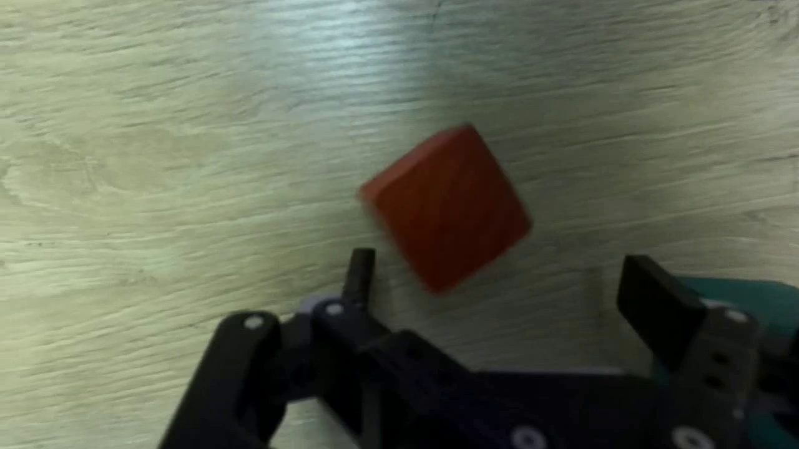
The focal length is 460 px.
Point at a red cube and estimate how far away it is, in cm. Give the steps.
Location: (452, 212)
Edge pixels: (396, 245), (503, 169)
Size in the image = √((503 − 396)² + (245 − 169)²) = 131 px
Real size ≈ 4.3 cm
Depth = focal length × real size ÷ size in the image = 460 × 4.3 ÷ 131 = 15.1 cm
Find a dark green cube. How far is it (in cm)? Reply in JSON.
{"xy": [771, 305], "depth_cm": 15.5}
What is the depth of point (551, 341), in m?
0.19
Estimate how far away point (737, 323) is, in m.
0.11
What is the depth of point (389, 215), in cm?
15.1
